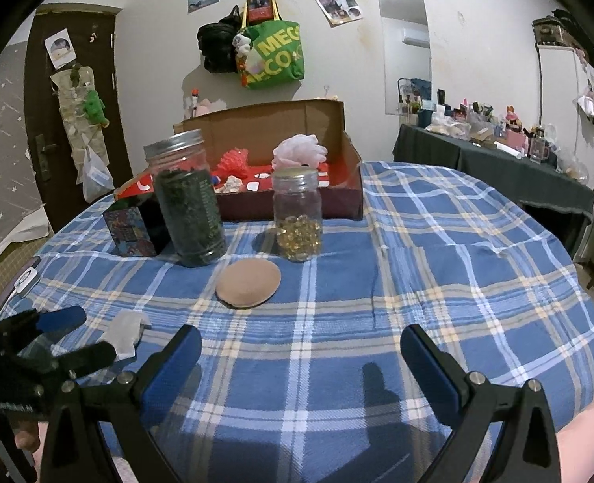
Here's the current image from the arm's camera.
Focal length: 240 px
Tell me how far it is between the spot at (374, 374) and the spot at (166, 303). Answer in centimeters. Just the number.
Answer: 17.3
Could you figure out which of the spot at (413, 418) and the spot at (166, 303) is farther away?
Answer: spot at (166, 303)
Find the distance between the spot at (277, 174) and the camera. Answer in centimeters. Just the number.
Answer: 19.8
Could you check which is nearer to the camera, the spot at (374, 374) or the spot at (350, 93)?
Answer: spot at (374, 374)
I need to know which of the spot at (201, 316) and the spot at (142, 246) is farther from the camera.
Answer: spot at (142, 246)
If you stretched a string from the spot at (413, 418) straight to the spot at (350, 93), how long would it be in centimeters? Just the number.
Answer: 141.1
